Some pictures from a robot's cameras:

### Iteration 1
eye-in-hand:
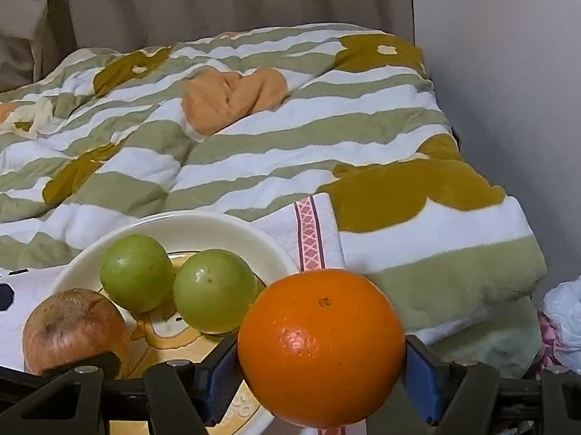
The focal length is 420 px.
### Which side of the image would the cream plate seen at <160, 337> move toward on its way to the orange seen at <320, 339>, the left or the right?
right


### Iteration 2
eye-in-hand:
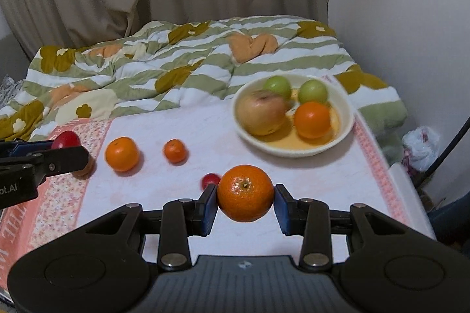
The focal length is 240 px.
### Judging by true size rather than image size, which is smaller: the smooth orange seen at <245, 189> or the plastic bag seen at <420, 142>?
the smooth orange

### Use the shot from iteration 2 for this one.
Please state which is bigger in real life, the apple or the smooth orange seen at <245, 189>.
the apple

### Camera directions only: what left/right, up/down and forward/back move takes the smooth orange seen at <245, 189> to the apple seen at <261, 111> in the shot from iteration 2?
2.3 cm right; 5.8 cm up; 20.8 cm forward

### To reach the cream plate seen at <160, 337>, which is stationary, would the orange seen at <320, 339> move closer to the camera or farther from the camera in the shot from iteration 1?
farther

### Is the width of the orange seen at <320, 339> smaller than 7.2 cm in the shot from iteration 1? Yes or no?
yes

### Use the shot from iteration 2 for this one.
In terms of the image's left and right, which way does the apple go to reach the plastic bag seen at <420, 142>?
right

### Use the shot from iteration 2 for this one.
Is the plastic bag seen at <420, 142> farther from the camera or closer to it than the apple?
farther

